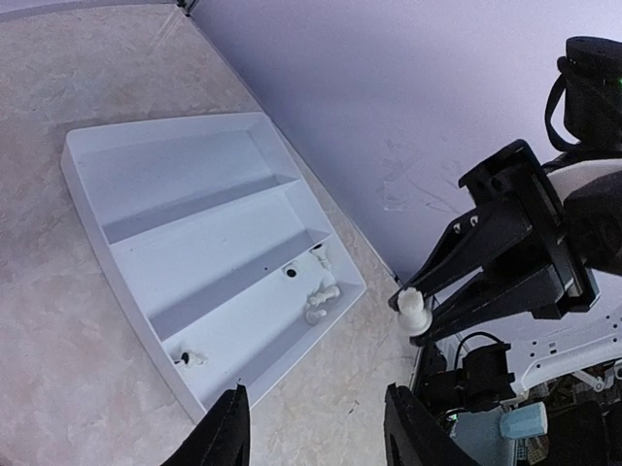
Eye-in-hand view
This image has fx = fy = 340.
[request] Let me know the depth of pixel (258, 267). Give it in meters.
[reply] Its depth is about 0.359 m.
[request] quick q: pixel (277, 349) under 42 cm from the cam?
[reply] Yes.
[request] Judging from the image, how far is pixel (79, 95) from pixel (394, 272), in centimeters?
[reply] Approximately 57.7 cm.
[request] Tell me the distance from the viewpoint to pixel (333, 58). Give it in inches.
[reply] Depth: 19.6 in.
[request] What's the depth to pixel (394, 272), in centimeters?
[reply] Maybe 63.9 cm.
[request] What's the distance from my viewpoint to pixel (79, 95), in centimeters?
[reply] 27.3 cm.
